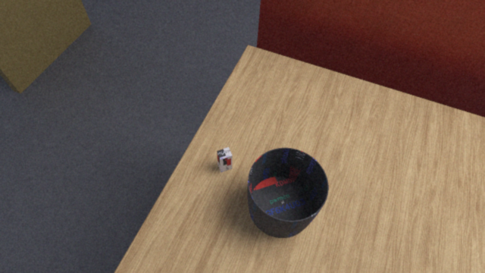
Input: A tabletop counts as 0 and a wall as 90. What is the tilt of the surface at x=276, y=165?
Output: Around 87 deg
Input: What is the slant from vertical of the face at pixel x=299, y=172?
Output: Around 4 deg
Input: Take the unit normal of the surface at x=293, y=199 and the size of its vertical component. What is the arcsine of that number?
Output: Around 90 deg
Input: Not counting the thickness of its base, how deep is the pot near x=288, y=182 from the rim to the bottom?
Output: Around 10.4 cm
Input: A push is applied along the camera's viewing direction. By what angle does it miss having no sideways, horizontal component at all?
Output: Around 33 deg
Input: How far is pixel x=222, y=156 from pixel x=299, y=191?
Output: Around 16.9 cm
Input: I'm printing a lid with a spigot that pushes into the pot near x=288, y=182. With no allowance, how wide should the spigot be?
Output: Around 13.3 cm
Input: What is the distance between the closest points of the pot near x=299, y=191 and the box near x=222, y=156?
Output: Around 5.8 cm
